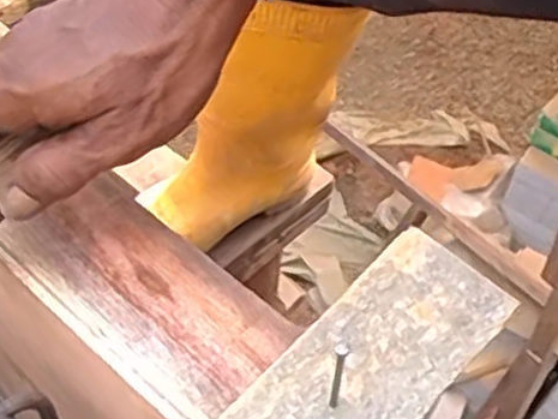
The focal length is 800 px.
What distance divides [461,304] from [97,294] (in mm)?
162

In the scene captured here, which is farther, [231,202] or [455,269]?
[231,202]

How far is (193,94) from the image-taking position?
322mm

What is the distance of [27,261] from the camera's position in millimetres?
377

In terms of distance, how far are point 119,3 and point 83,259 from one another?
12.6 cm

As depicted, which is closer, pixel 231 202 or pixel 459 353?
pixel 459 353

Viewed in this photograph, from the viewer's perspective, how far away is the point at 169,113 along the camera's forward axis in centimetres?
32.2

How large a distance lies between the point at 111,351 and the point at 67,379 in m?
0.073

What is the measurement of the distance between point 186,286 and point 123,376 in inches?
1.99

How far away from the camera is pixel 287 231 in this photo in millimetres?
933

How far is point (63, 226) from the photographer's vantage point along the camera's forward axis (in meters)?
0.390

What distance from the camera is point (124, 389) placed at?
0.349 m

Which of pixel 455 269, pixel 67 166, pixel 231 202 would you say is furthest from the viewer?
pixel 231 202

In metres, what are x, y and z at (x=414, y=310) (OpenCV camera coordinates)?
(0.058, 0.043, 0.351)

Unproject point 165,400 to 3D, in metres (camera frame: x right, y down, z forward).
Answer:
(-0.047, 0.078, 0.344)

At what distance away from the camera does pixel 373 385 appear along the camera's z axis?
1.085 ft

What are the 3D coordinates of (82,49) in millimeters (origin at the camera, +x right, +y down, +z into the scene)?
(-77, -63, 312)

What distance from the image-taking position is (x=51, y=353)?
0.414 metres

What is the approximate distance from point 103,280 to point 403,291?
136 mm

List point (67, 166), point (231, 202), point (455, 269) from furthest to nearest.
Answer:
point (231, 202) → point (455, 269) → point (67, 166)

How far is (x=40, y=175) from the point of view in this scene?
32.6cm
